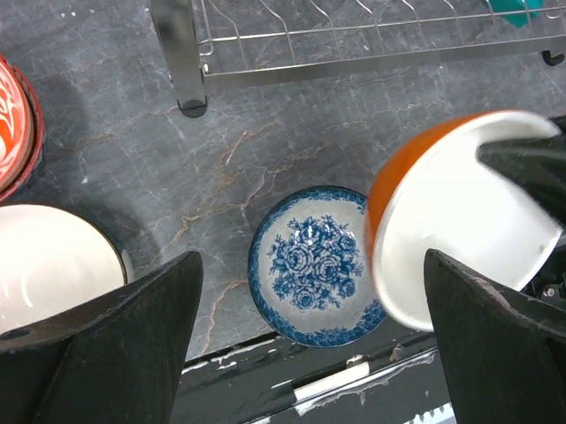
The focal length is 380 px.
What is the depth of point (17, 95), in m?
0.229
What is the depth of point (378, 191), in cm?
17.4
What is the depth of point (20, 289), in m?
0.263
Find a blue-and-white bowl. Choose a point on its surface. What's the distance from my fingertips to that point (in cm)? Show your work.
Where the fingertips would meet: at (311, 261), depth ≈ 14.9 cm
Blue-and-white bowl: at (316, 266), depth ≈ 32.6 cm
Forward = object depth - fingertip depth = 32.6 - 14.9 = 17.7 cm
Right of the fingertips ≈ 0.2 cm
Down from the fingertips ≈ 2.7 cm
Straight-line distance = √(forward² + right² + down²) = √(17.7² + 0.2² + 2.7²) = 17.9 cm
